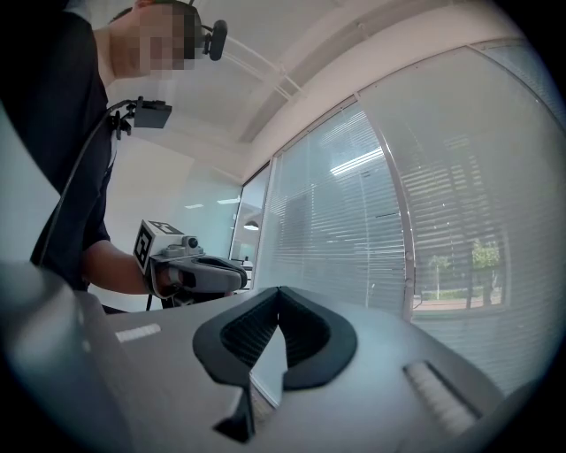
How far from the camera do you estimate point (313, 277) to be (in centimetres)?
66.1

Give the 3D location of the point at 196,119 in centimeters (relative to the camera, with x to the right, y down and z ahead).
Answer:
(-145.1, -181.3, 179.4)

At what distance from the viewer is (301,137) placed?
1.109 meters

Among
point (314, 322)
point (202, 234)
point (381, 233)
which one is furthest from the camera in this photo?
point (202, 234)

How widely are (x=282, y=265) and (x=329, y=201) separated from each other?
0.503 meters

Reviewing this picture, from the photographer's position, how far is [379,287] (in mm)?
406

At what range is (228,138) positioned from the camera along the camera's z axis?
6.977ft

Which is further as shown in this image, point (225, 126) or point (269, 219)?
point (225, 126)

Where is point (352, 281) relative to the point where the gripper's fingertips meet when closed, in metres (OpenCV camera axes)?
(0.317, 0.201, 0.395)

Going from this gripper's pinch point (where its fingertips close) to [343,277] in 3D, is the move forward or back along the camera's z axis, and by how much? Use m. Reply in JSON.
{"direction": "forward", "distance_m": 0.433}

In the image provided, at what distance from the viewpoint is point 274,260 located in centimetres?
94.0

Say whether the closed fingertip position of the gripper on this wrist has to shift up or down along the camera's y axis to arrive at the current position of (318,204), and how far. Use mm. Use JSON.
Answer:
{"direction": "up", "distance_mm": 153}

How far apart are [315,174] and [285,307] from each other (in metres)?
0.879

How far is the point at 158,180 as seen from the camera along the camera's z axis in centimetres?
129.2

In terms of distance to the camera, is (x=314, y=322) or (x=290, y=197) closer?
(x=314, y=322)

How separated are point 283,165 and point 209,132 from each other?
1.766m

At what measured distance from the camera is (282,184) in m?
1.130

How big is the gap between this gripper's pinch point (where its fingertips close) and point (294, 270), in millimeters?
714

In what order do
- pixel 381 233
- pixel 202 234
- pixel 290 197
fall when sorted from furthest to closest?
pixel 202 234
pixel 290 197
pixel 381 233

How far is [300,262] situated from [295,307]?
2.338ft

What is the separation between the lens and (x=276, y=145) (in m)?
1.426

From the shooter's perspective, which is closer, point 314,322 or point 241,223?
point 314,322

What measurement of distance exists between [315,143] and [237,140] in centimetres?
191.7

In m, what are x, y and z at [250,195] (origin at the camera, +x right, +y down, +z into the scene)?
(-0.406, -0.382, 1.869)

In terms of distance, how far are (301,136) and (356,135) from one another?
0.598 metres

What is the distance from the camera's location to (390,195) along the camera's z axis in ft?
1.502

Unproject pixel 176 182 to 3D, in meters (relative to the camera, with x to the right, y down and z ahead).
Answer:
(-1.307, -0.499, 1.430)
